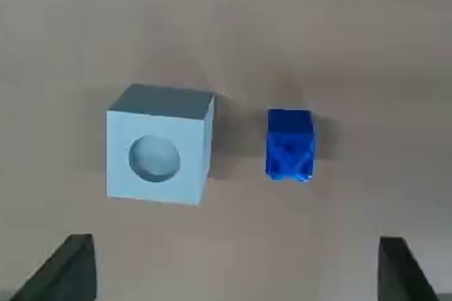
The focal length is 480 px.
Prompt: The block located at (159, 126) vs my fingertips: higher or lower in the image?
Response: higher

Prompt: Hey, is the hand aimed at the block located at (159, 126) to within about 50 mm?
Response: nope

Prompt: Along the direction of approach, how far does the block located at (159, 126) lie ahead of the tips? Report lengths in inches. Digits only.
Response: 11.3

